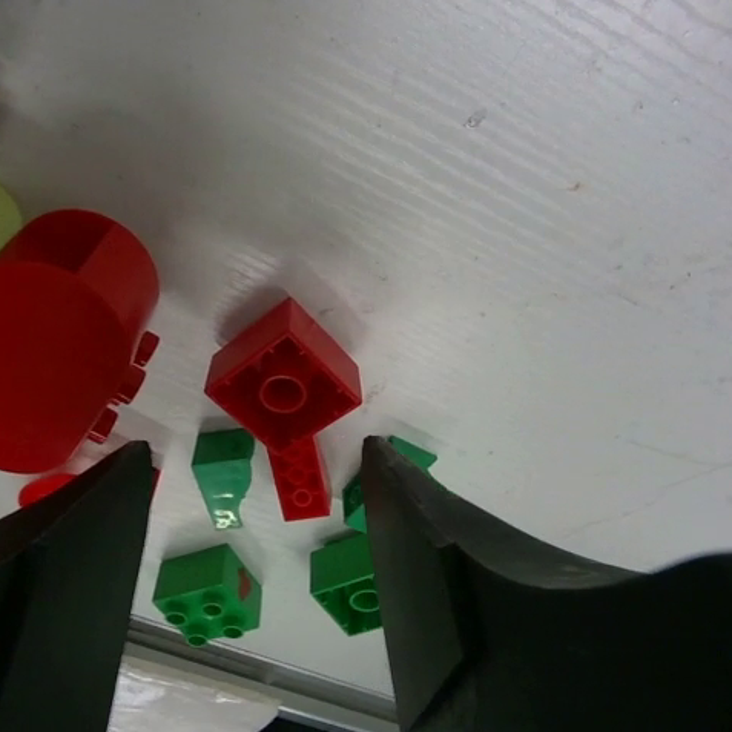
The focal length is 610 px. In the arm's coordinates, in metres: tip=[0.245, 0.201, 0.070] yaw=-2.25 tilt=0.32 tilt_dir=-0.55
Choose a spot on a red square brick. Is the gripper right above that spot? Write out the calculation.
Red square brick: at (283, 385)
Where the gripper would land: (262, 391)
Offset right in the image ≈ 0.005 m
Offset up in the image ≈ -0.001 m
Image right, in the arm's axes = (cos(yaw), sin(yaw)) = (cos(-2.25), sin(-2.25)) = (-0.628, -0.778)
Image up, in the arm's axes = (-sin(yaw), cos(yaw)) = (0.778, -0.628)
Move = offset right * image right + offset up * image up = 0.005 * (-0.628, -0.778) + (-0.001) * (0.778, -0.628) = (-0.004, -0.003) m
Goal = tip + move = (0.245, 0.201) + (-0.004, -0.003) = (0.241, 0.198) m
Length of the move = sqrt((-0.004)^2 + (-0.003)^2) = 0.005 m
Lined up (within 0.02 m)? 0.005 < 0.02, so yes
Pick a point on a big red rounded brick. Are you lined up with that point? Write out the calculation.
Big red rounded brick: at (46, 361)
Where the gripper would land: (262, 391)
Offset right in the image ≈ -0.046 m
Offset up in the image ≈ 0.026 m
Image right, in the arm's axes = (cos(yaw), sin(yaw)) = (cos(-2.25), sin(-2.25)) = (-0.628, -0.778)
Image up, in the arm's axes = (-sin(yaw), cos(yaw)) = (0.778, -0.628)
Move = offset right * image right + offset up * image up = -0.046 * (-0.628, -0.778) + 0.026 * (0.778, -0.628) = (0.049, 0.019) m
Goal = tip + move = (0.245, 0.201) + (0.049, 0.019) = (0.294, 0.220) m
Length of the move = sqrt(0.049^2 + 0.019^2) = 0.053 m
Lined up (within 0.02 m)? 0.053 >= 0.02, so no
